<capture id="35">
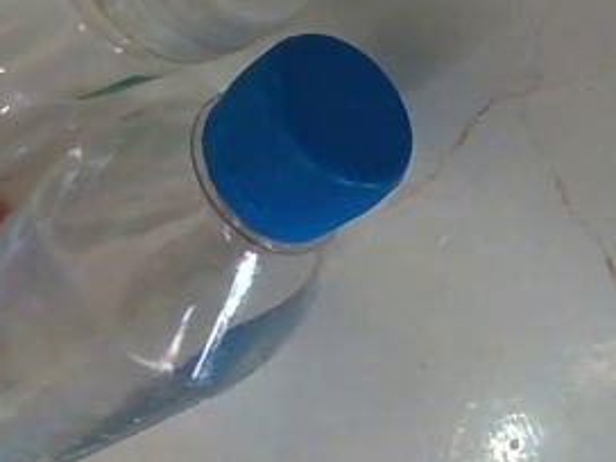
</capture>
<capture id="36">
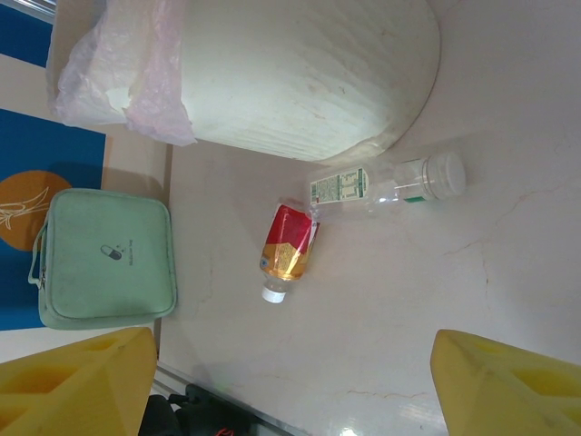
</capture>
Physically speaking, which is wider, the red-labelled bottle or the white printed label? The red-labelled bottle
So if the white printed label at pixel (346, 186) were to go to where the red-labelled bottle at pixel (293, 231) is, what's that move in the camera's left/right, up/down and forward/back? 5.2 centimeters to the left, 4.7 centimeters down, 5.5 centimeters forward
